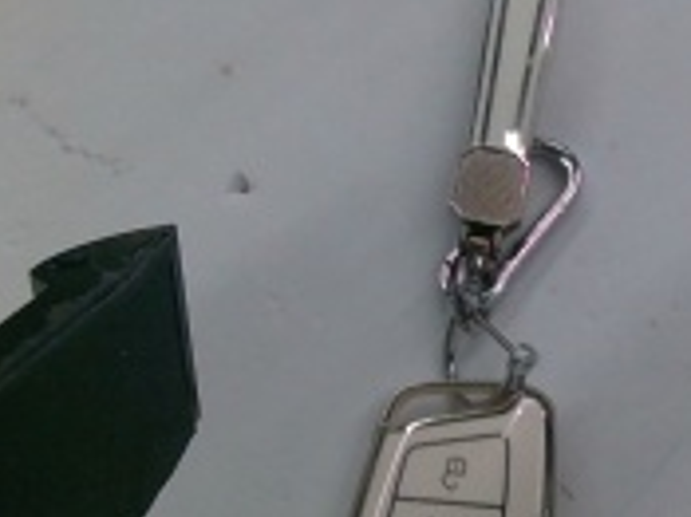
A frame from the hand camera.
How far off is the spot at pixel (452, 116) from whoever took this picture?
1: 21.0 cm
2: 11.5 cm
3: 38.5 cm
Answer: 1
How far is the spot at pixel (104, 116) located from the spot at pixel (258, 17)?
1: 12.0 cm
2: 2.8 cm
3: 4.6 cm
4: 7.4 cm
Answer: 3
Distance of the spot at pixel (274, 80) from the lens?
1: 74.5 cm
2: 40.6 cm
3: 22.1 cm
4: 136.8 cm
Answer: 3
